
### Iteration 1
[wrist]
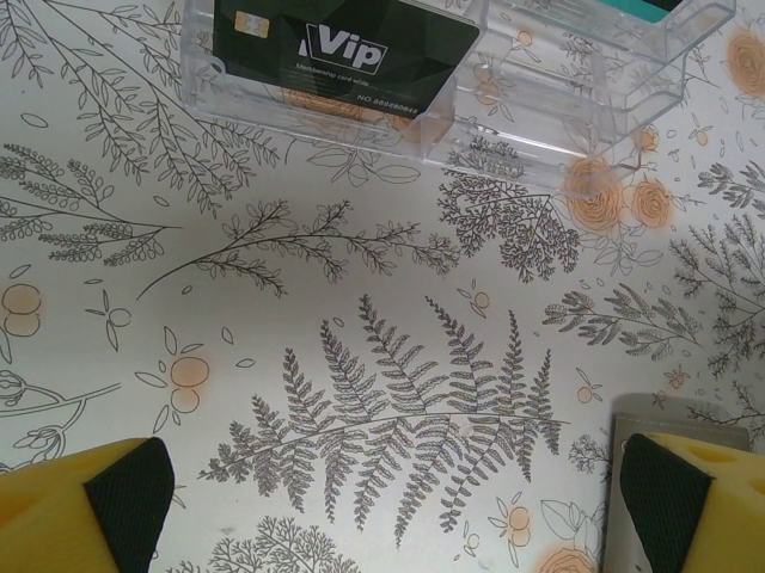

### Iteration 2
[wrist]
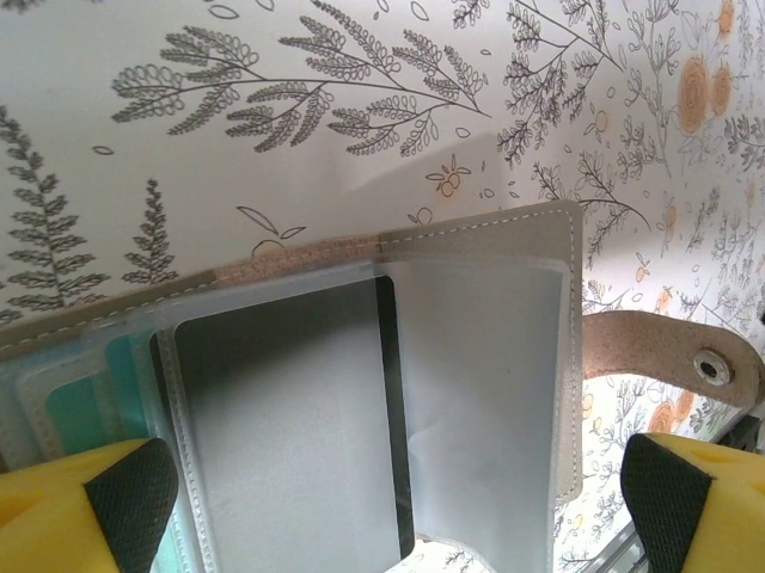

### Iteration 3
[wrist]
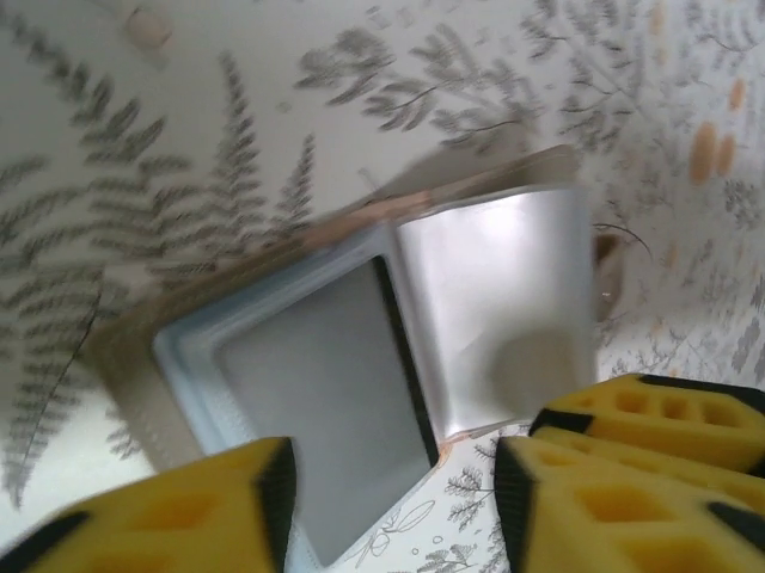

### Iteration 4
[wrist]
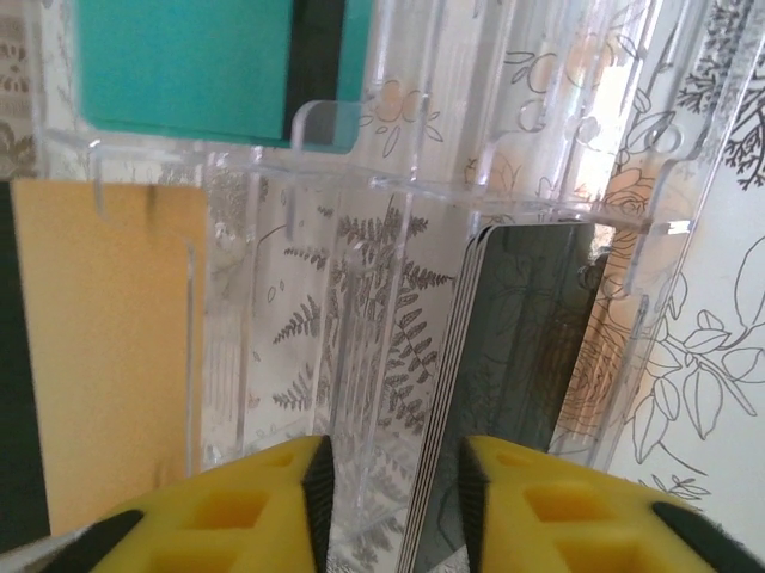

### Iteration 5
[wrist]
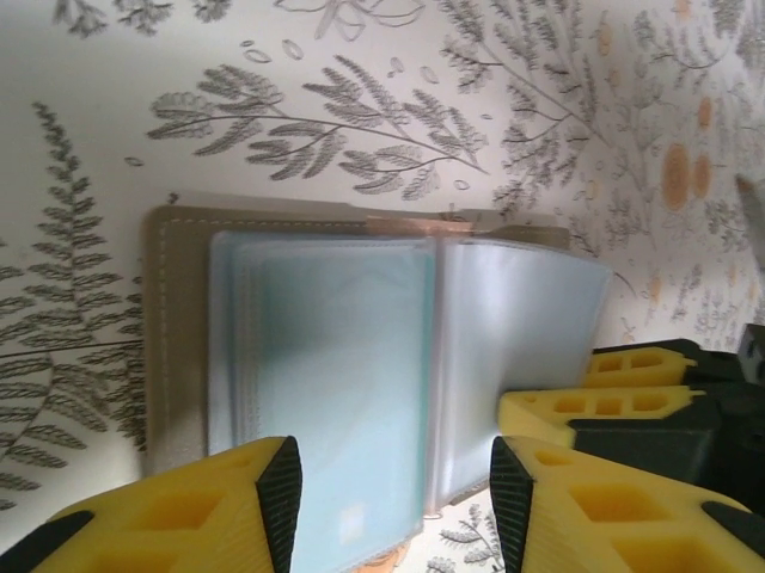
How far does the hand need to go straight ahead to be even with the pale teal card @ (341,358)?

3.9 cm

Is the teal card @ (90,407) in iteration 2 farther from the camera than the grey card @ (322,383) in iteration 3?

no

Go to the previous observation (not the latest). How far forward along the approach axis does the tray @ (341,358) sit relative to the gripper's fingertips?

8.6 cm

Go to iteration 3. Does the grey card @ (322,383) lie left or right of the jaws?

left

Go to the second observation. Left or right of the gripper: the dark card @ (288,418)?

left

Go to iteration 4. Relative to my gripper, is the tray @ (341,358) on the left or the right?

left

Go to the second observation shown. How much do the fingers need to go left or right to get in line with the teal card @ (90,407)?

6.0 cm left

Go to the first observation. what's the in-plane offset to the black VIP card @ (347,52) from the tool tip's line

1.7 cm left, 7.5 cm up

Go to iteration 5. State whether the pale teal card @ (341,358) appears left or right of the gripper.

left

